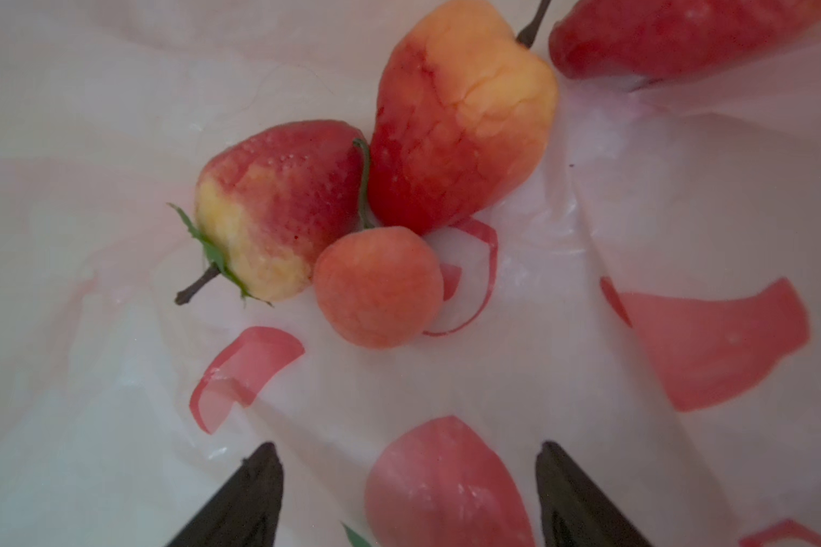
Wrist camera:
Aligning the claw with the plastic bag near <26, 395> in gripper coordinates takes 23.4 centimetres to the left and 8.6 centimetres down.
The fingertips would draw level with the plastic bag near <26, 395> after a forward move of 10.5 centimetres.
